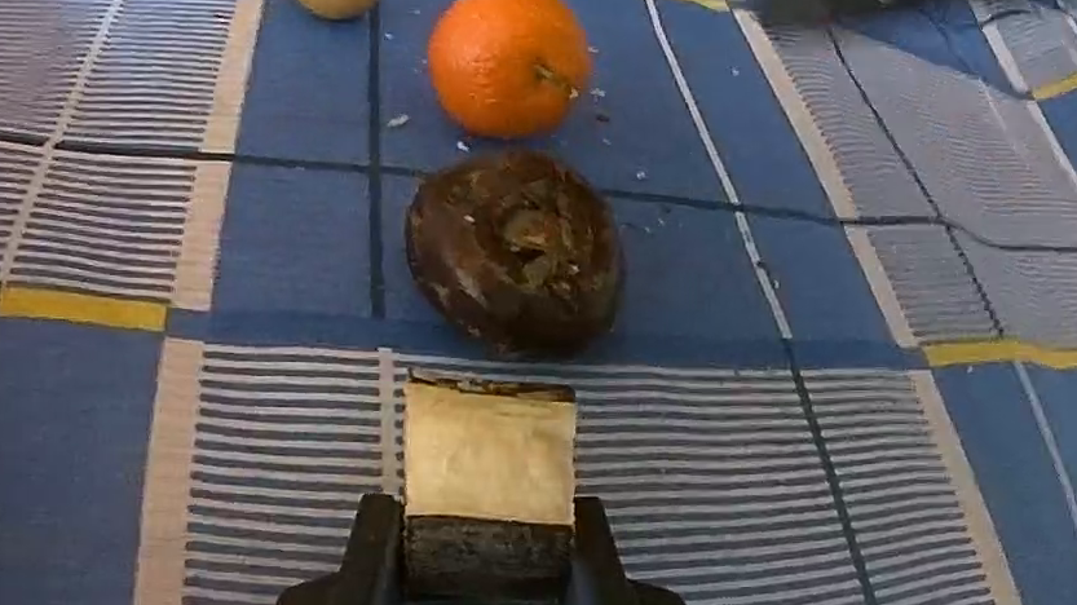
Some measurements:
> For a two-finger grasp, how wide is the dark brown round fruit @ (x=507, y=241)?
About 4.1 centimeters
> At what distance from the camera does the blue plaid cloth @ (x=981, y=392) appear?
About 18.2 centimeters
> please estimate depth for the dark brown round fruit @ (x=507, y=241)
About 14.8 centimeters
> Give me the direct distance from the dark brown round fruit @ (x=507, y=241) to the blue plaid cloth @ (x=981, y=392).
About 13.9 centimeters
